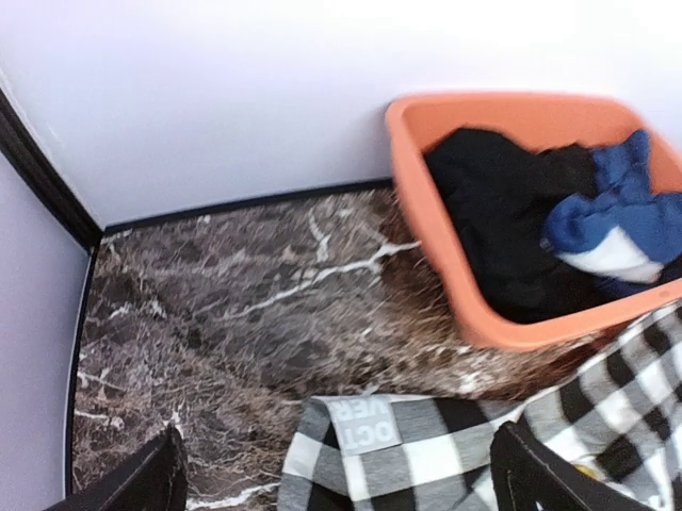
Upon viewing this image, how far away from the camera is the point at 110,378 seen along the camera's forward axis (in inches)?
12.40

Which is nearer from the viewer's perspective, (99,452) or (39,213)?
(99,452)

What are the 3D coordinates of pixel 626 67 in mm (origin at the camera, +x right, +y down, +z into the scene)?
(385, -248, 325)

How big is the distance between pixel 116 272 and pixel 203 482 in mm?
263

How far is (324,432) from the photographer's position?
0.912ft

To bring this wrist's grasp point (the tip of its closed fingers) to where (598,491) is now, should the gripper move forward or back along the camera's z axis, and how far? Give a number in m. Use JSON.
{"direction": "back", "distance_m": 0.043}

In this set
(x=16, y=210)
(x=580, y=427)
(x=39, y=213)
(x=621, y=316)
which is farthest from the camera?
(x=39, y=213)

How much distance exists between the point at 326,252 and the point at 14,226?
0.361m

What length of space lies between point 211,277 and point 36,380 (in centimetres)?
23.4

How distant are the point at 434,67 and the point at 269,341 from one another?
0.320 meters

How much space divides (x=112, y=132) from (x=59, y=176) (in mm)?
104

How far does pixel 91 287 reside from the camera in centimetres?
37.6

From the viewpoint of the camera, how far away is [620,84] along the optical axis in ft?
1.141

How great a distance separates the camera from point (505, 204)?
1.152 feet

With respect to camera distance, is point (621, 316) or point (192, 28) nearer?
point (621, 316)

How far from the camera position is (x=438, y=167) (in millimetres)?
362

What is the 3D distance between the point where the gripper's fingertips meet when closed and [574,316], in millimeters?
209

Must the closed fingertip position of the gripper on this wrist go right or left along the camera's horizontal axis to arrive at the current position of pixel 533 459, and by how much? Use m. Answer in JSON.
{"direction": "right", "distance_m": 0.045}

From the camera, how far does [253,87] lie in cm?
32.8

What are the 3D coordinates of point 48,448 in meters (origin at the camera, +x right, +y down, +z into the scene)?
(-0.295, 0.199, 0.263)

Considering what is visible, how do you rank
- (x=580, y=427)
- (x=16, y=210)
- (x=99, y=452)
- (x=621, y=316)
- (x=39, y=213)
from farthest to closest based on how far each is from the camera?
(x=39, y=213)
(x=16, y=210)
(x=99, y=452)
(x=580, y=427)
(x=621, y=316)

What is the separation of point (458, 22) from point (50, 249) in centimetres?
52.7

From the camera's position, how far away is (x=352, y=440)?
24.7 cm

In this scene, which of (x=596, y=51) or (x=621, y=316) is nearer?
(x=621, y=316)

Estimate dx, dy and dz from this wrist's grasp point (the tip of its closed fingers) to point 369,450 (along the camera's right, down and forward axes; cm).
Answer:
(2.5, 9.0, 15.2)

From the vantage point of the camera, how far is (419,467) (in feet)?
0.784

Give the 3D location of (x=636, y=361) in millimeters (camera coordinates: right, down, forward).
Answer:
(316, 108, 277)
